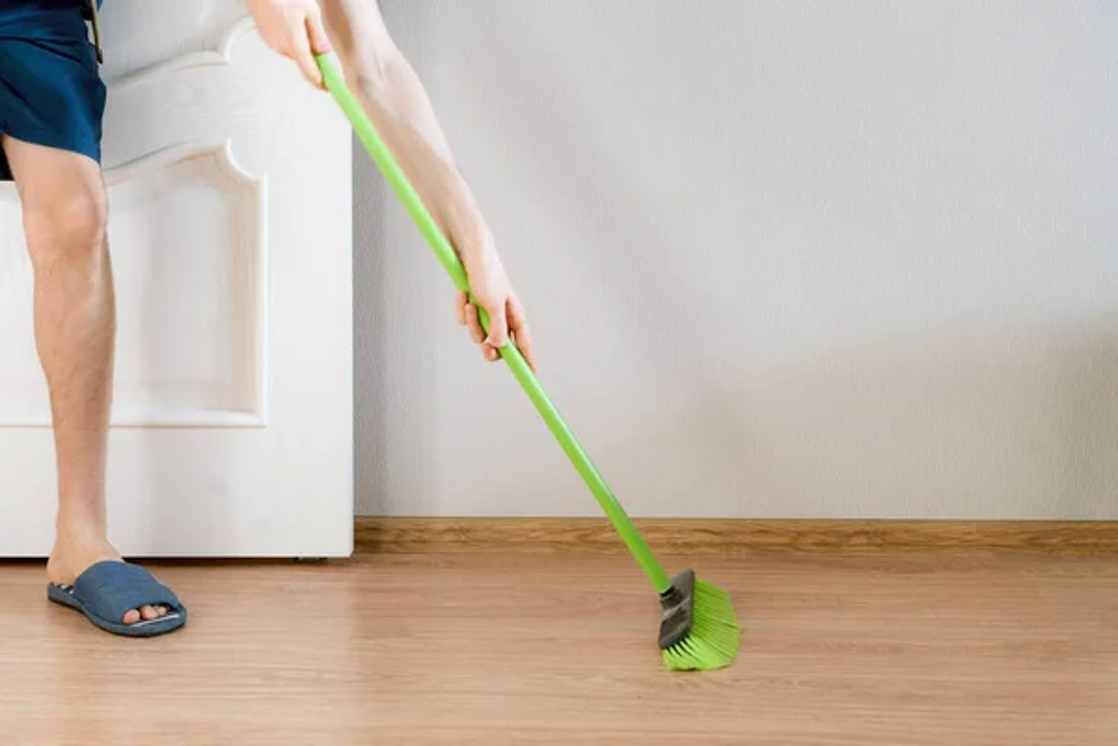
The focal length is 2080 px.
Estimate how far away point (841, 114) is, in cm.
330.6
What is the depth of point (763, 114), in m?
3.31
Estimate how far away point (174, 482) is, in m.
3.27
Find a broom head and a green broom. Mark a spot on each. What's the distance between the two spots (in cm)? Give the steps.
Broom head: at (697, 625), depth ≈ 273.0 cm
Green broom: at (681, 597), depth ≈ 280.0 cm
Offset across the image ≈ 3.4 cm
Depth offset = 280.0 - 273.0 = 7.0 cm
Total distance = √(offset across the image² + depth offset²) = √(3.4² + 7.0²) = 7.8 cm
